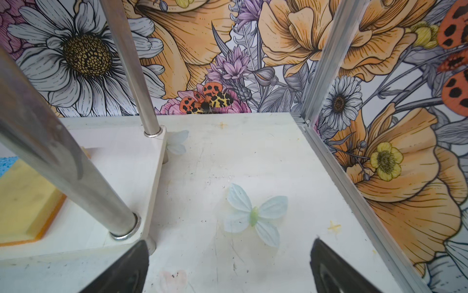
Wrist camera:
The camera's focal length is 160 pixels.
The gap between the jaw tips and the small-looking yellow sponge is about 221 mm.
